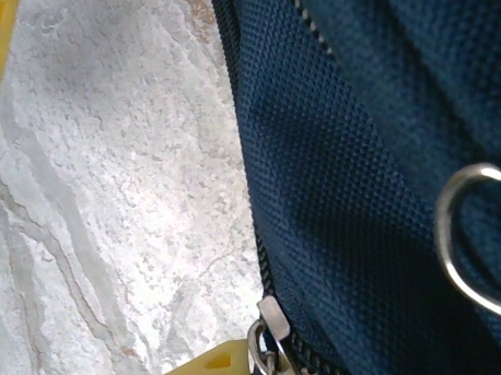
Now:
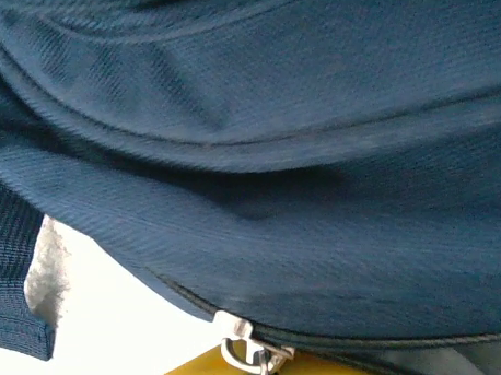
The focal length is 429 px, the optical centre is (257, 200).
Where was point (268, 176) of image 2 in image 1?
moved
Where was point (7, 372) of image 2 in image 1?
out of view
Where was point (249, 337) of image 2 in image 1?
moved
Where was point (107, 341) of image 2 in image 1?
out of view
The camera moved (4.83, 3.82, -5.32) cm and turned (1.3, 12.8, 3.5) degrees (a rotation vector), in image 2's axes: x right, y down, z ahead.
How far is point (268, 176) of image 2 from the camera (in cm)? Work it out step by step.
Same point in image 1: it moved, so can't triangulate
Estimated depth ≈ 7.7 cm
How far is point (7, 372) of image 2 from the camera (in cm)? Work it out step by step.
Same point in image 1: out of view, so can't triangulate
Estimated depth ≈ 18.2 cm
